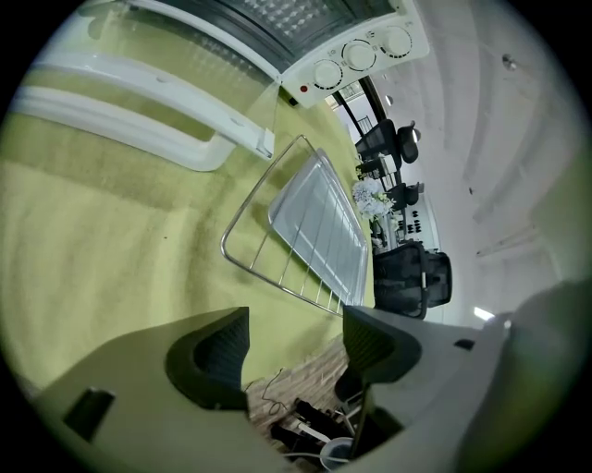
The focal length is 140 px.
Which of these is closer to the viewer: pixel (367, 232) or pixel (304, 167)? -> pixel (304, 167)
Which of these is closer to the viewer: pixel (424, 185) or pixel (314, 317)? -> pixel (314, 317)
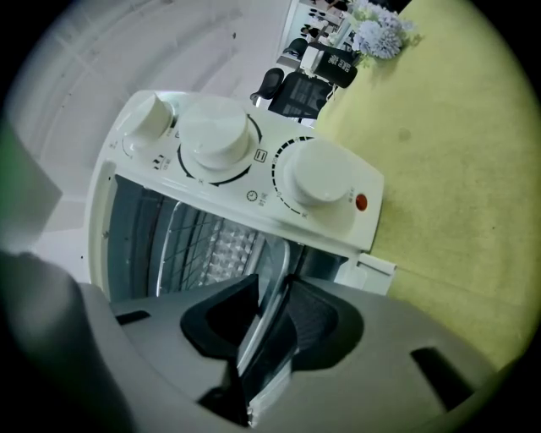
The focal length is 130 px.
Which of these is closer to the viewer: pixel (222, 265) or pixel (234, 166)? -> pixel (234, 166)
